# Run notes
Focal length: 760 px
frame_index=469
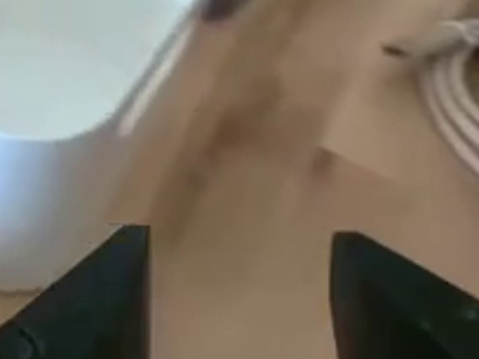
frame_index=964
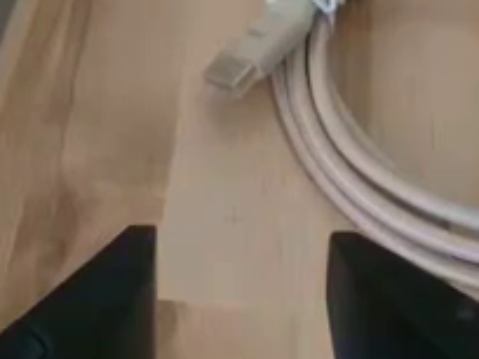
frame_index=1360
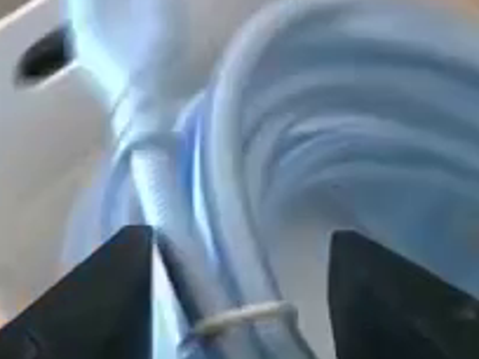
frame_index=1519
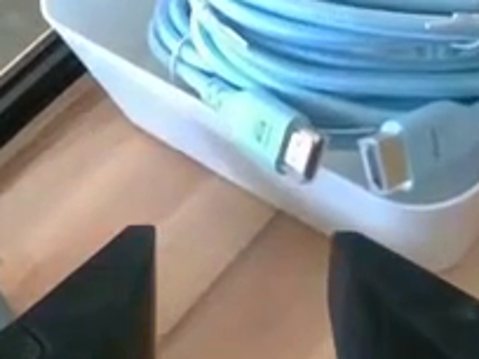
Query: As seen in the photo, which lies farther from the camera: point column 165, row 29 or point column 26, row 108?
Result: It would be point column 26, row 108.
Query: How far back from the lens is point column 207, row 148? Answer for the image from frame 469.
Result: Looks like 32.1 cm.
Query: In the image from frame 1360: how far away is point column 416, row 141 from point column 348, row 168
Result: About 1.8 cm, straight-line.
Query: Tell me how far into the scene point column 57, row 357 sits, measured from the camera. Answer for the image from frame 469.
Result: 6.8 cm.
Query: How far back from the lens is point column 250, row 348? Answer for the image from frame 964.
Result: Somewhere near 22.3 cm.
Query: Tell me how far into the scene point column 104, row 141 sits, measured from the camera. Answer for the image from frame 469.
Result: 21.7 cm.
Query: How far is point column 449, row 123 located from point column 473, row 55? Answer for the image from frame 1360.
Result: The distance is about 1.7 cm.
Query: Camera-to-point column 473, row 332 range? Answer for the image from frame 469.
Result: 7.7 cm from the camera.
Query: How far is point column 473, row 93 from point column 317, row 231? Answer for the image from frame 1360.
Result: Approximately 4.9 cm.
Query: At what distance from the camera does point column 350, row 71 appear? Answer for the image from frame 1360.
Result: It's about 17.3 cm away.
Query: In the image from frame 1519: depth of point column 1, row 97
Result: I'd say 37.9 cm.
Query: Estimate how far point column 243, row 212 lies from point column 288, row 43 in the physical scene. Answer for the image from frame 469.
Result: Straight line: 11.9 cm.
